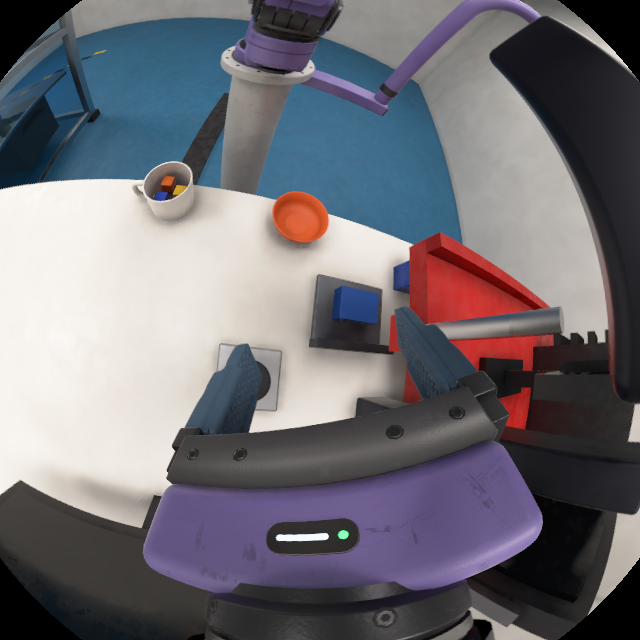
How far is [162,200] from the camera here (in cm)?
31.2

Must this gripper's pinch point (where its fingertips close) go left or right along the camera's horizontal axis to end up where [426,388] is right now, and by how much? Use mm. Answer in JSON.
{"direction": "right", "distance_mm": 49}

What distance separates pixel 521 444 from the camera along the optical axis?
0.16 meters

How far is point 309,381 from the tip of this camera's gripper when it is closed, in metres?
0.30

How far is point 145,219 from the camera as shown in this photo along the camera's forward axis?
341mm

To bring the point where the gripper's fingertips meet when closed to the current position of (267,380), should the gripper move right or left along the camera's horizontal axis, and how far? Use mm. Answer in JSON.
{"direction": "left", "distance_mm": 86}

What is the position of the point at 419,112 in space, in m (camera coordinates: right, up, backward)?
(1.265, 2.637, -2.060)

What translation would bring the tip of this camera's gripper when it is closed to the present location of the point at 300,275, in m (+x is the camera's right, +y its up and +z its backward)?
(-0.039, 0.100, -0.294)

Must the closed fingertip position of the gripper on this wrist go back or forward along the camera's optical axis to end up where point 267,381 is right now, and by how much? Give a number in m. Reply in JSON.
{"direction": "forward", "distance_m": 0.217}

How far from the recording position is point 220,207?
0.40 metres

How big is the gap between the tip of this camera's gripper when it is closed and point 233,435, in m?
0.09

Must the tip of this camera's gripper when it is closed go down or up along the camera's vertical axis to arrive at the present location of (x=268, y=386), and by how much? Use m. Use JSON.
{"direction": "down", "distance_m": 0.090}

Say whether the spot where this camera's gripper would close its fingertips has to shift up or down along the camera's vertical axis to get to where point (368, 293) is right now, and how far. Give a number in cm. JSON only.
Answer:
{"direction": "up", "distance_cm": 6.6}

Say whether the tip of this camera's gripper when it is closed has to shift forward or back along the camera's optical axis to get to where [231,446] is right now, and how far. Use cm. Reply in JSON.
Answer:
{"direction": "back", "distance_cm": 9.1}

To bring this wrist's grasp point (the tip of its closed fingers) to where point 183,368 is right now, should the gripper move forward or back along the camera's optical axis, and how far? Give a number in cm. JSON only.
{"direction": "forward", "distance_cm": 20.0}

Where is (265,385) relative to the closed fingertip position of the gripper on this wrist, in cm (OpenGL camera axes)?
(-9.0, -8.8, -21.5)

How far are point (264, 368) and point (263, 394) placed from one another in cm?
4.2

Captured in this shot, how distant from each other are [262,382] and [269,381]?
12 millimetres

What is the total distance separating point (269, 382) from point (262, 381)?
12mm

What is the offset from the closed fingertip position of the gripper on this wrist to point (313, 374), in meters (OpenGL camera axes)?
(-0.015, -0.085, -0.284)
